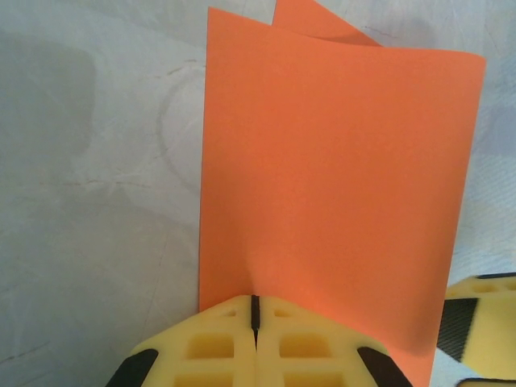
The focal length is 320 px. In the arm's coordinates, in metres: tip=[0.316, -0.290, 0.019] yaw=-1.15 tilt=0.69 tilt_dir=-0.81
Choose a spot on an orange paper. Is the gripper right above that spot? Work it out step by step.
Orange paper: pixel (337, 144)
Going straight down, the gripper lands at: (250, 310)
Gap right in the image ≈ 0.028 m
Gap up in the image ≈ 0.048 m
Image right, in the arm's axes = (cos(yaw), sin(yaw)) = (cos(-1.15), sin(-1.15)) = (0.408, -0.913)
Image up, in the arm's axes = (-sin(yaw), cos(yaw)) = (0.913, 0.408)
Move = gap right × image right + gap up × image up = 0.028 × (0.408, -0.913) + 0.048 × (0.913, 0.408) = (0.055, -0.006) m
New position = tip + move = (0.316, -0.290) + (0.055, -0.006) = (0.371, -0.296) m
Distance to move = √(0.055² + (-0.006)²) = 0.055 m
Lined up (within 0.02 m)? 0.055 ≥ 0.02, so no
